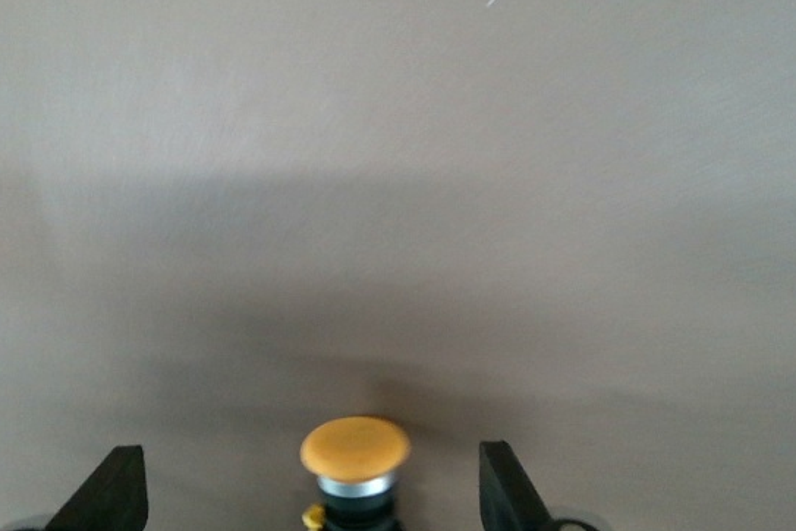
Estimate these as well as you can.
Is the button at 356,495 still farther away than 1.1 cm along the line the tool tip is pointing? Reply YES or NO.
YES.
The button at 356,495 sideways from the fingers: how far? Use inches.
right by 0.5
